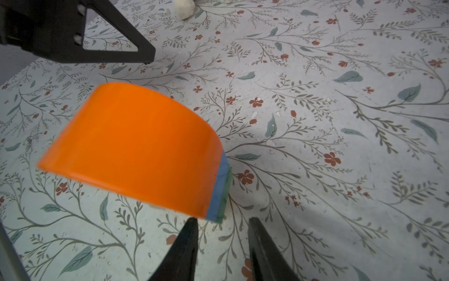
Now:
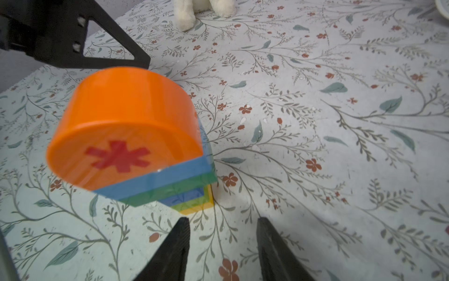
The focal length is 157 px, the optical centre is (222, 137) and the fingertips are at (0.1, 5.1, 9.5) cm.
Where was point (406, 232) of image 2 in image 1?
[433, 225]
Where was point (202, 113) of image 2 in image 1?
[210, 108]
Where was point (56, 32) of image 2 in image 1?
[55, 22]
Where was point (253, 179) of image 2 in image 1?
[270, 175]
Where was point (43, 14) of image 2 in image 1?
[37, 2]
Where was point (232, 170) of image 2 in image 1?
[247, 167]
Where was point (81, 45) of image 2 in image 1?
[81, 36]
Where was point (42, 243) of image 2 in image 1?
[54, 249]
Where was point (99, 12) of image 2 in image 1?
[102, 1]
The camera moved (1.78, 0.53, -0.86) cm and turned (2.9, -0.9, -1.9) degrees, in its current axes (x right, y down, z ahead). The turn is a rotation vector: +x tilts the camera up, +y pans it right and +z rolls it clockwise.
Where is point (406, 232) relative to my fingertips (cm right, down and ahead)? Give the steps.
Match in image 1: (433, 225)
Lens distortion: small
With the camera's turn undone = (433, 225) rotated by (-2.9, 0.9, 1.9) degrees = (444, 245)
Disparity in x = 444 − 406 = 38 px
Pixels from centre = 444 − 222 = 222 px
Depth = (focal length × move right − pixels from centre × move ahead) / disparity = (157 × 1.78 − 222 × (-0.86)) / 38 = (279.46 − (-190.92)) / 38 = 470.38 / 38 = 12.4 cm
Right of the camera ≈ 14.6 cm
Down from the camera ≈ 7.0 cm
Offset = (right, down, depth) − fingertips = (14.6, 7.0, 12.4) − (0.1, 5.1, 9.5) = (14.5, 1.9, 2.9) cm
Is that point where the fingertips would close? no
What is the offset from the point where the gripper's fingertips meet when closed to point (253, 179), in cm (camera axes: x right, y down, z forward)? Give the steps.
Match in image 1: (270, 175)
Lens distortion: small
With the camera's turn undone = (270, 175) rotated by (-2.9, 0.9, 1.9) degrees = (272, 185)
Disparity in x = 272 − 253 = 19 px
Pixels from centre = 272 − 222 = 50 px
Depth = (focal length × move right − pixels from centre × move ahead) / disparity = (157 × 1.78 − 50 × (-0.86)) / 19 = (279.46 − (-43)) / 19 = 322.46 / 19 = 17.0 cm
Right of the camera ≈ 3.3 cm
Down from the camera ≈ 4.1 cm
Offset = (right, down, depth) − fingertips = (3.3, 4.1, 17.0) − (0.1, 5.1, 9.5) = (3.2, -1.0, 7.5) cm
Is that point where the fingertips would close? no
